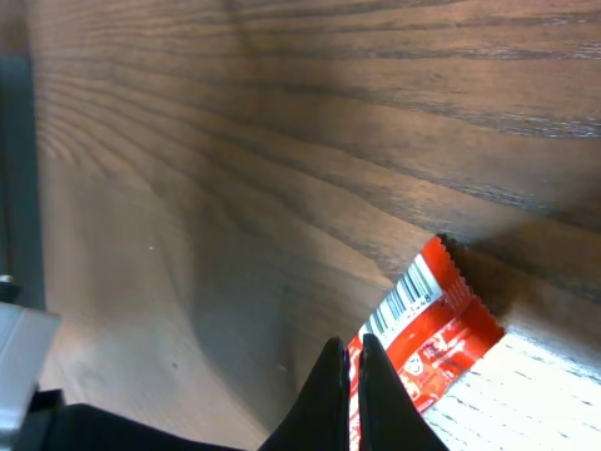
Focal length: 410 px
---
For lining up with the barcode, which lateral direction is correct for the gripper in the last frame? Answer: right
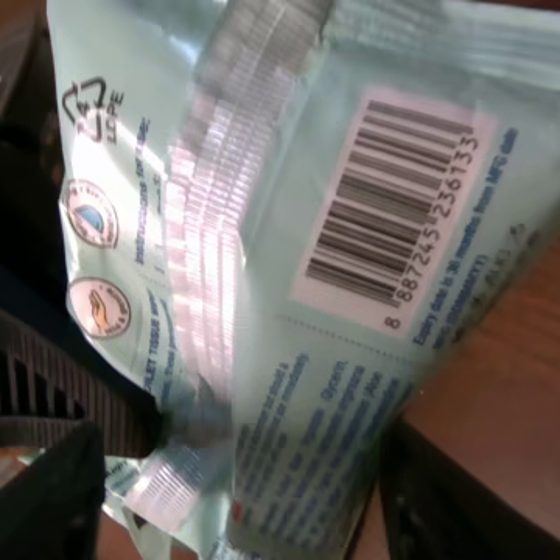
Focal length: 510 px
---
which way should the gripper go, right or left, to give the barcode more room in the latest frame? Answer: left
